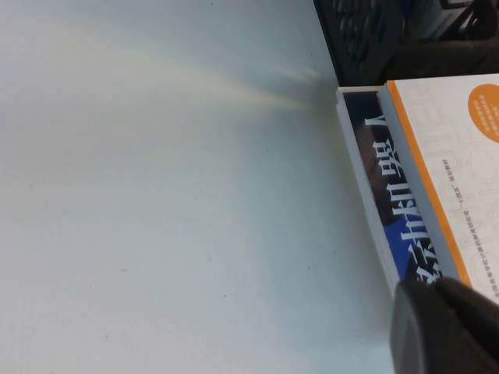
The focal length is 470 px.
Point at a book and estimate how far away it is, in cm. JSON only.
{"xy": [404, 247], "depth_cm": 31.3}
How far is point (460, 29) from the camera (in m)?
0.399
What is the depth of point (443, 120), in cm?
34.3
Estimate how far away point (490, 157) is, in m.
0.338
